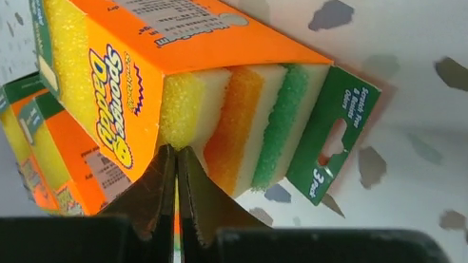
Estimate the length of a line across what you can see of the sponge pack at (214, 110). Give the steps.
Real span ≈ 16.7 cm
Endpoints: (32, 14), (335, 175)
Span in pixels = √((335 - 32)² + (175 - 14)²) = 343 px
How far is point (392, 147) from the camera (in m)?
0.148
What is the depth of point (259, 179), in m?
0.177
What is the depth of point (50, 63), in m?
0.201
